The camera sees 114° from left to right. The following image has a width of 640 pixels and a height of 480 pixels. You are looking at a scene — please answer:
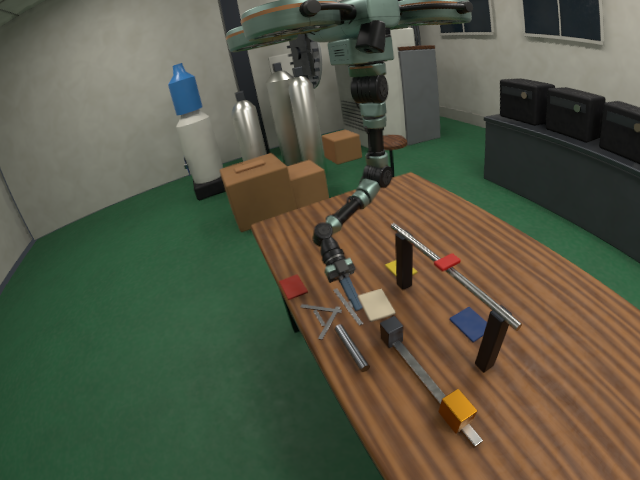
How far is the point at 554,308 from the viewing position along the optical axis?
87.1 centimetres

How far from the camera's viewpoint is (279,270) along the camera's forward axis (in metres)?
1.319

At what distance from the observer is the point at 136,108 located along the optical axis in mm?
4583

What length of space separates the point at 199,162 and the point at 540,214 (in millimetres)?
4132

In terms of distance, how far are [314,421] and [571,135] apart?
313.9cm

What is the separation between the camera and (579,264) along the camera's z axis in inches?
79.34

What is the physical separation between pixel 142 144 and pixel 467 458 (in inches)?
234.62

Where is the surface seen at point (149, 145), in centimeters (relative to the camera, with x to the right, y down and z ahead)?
(-300.0, -166.3, 497.2)

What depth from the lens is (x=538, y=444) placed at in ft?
1.782

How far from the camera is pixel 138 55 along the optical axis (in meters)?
4.173

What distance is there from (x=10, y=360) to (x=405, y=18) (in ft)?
13.289

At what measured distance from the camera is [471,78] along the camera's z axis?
5.061 metres

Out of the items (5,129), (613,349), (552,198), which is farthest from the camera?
(5,129)

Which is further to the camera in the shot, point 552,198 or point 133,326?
point 552,198

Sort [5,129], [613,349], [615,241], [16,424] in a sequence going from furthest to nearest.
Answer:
[5,129] → [615,241] → [16,424] → [613,349]

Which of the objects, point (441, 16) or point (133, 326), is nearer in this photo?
point (441, 16)

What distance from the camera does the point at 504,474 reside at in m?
0.514

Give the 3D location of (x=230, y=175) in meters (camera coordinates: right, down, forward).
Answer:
(-0.936, -0.675, 3.244)

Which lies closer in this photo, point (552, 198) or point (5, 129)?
point (552, 198)

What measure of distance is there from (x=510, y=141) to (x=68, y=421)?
4.625m

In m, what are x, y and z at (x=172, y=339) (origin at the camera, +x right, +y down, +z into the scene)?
(-1.092, 0.737, 2.143)

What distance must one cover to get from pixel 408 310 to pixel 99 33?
5.997m

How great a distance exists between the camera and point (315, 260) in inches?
52.63
